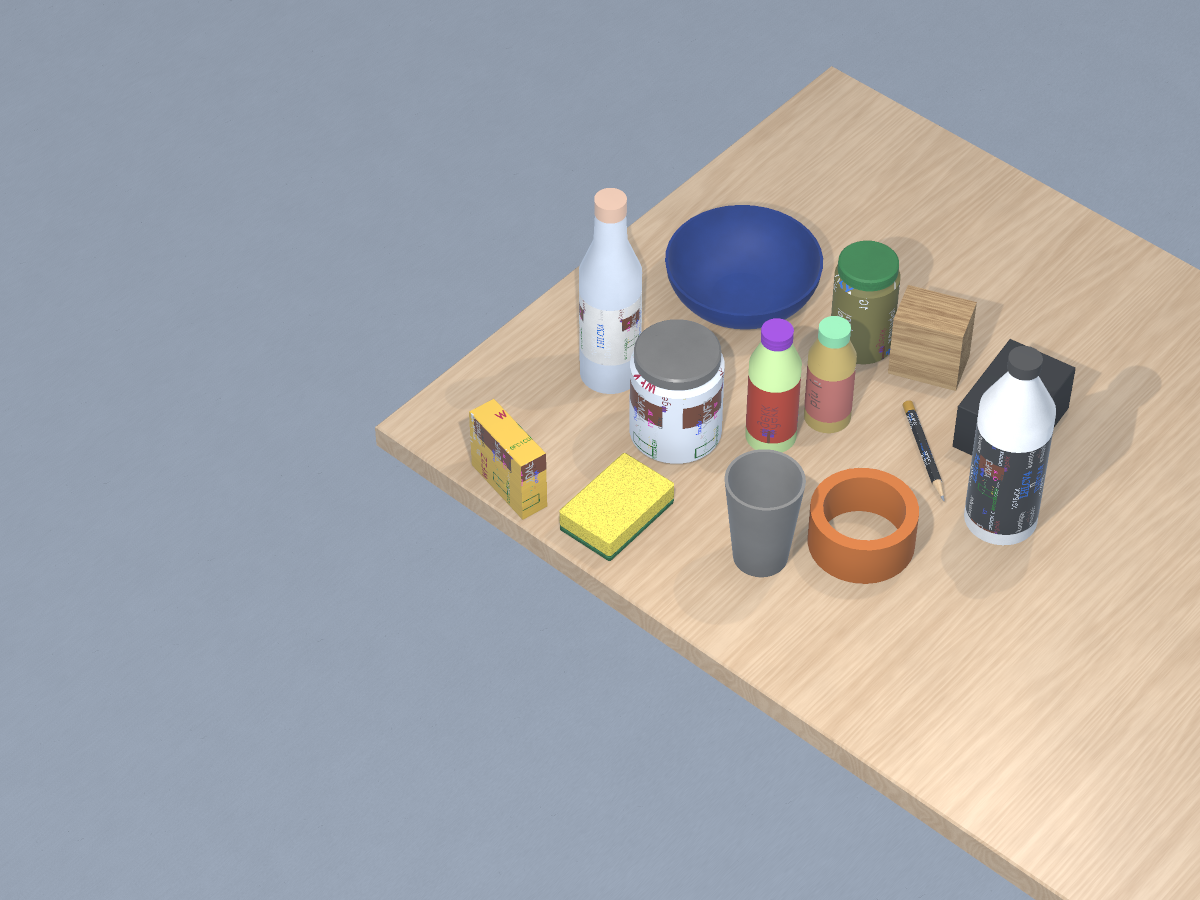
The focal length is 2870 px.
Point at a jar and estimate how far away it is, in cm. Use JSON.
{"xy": [676, 391], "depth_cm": 265.4}
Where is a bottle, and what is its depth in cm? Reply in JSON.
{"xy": [830, 377], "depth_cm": 269.8}
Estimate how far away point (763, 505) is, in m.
2.641
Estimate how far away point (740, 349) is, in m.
2.830
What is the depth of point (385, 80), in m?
4.276
